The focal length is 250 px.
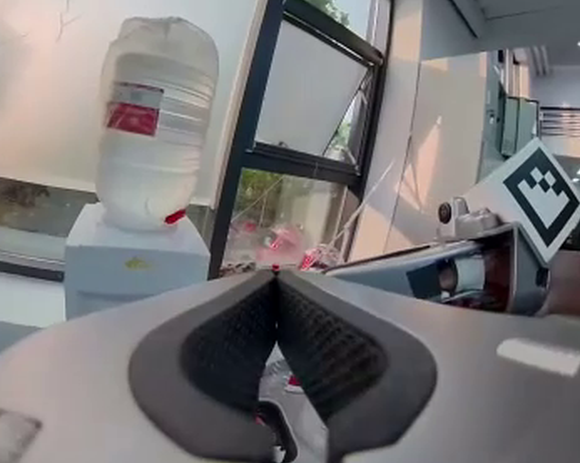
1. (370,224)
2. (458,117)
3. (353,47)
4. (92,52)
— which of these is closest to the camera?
(92,52)

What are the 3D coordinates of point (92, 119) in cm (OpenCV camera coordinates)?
(-76.7, -38.5, 74.0)

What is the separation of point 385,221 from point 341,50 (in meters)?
1.074

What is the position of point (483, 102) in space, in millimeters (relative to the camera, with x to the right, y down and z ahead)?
(998, -572, 988)

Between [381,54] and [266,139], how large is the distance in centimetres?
104.9

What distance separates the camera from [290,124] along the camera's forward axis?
123.0 centimetres

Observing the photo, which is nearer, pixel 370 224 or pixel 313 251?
pixel 313 251

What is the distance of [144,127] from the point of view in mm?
403

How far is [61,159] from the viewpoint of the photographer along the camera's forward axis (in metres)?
0.730

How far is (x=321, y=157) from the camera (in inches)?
53.30

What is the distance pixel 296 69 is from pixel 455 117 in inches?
35.34

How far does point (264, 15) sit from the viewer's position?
0.854 meters

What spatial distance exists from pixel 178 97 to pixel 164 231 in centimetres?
30.4

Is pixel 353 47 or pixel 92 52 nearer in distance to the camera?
pixel 92 52

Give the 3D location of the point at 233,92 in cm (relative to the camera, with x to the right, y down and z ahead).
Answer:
(-25.9, -62.0, 100.1)

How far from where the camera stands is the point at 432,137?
123.4cm

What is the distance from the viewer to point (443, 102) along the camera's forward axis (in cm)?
115.1

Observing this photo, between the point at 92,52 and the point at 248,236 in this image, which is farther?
the point at 248,236

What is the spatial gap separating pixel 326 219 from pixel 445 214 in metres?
1.652

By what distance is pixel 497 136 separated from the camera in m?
1.244

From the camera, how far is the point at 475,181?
1.089 metres

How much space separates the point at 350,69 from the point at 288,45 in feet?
1.631

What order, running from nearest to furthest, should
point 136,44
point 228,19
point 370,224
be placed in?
point 136,44, point 228,19, point 370,224
